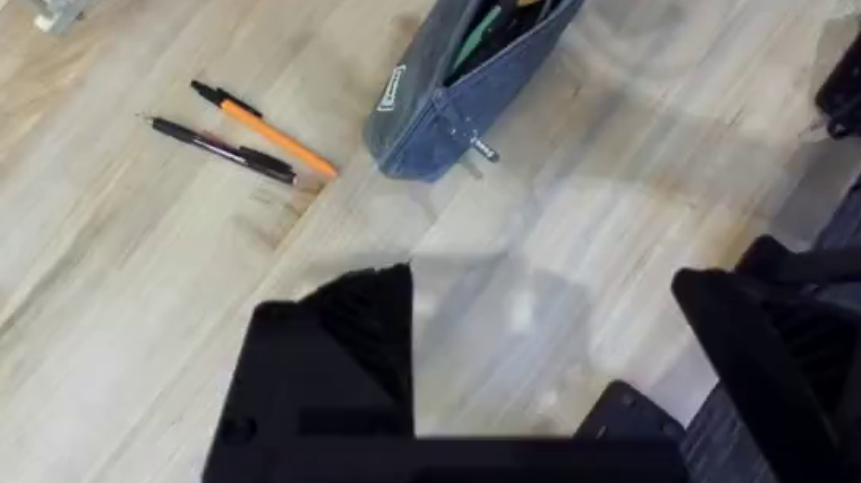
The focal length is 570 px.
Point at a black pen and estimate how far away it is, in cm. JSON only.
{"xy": [258, 161], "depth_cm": 48.0}
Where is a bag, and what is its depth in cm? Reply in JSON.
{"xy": [441, 104], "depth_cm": 40.1}
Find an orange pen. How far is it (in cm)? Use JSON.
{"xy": [234, 106], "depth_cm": 48.2}
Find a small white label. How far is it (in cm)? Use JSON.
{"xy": [389, 98], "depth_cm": 44.7}
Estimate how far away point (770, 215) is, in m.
0.491
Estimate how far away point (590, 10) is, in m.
0.508
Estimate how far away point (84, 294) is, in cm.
47.1
